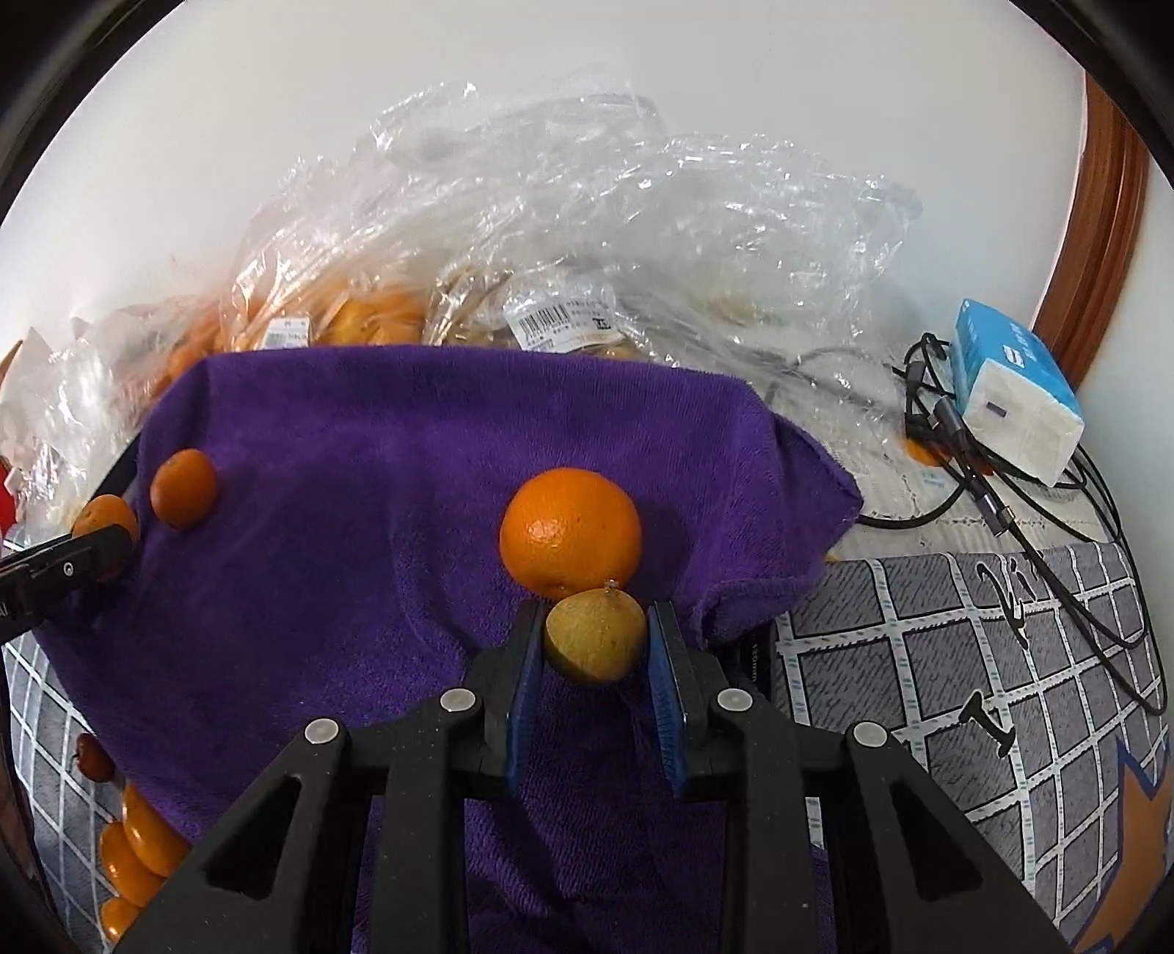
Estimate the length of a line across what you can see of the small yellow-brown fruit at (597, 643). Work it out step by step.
Actual size ≈ 2.4 cm
Edge pixels: (588, 590), (605, 684)
Size in pixels = √((605 − 588)² + (684 − 590)²) = 96 px
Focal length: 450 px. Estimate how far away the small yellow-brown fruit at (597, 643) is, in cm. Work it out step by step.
Depth = focal length × actual size / size in pixels = 450 × 2.4 / 96 = 11.2 cm
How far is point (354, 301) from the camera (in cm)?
22.6
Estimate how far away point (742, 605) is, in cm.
10.5
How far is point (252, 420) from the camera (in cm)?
20.0
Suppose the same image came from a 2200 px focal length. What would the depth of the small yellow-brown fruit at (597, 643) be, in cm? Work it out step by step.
Depth = focal length × actual size / size in pixels = 2200 × 2.4 / 96 = 55.0 cm
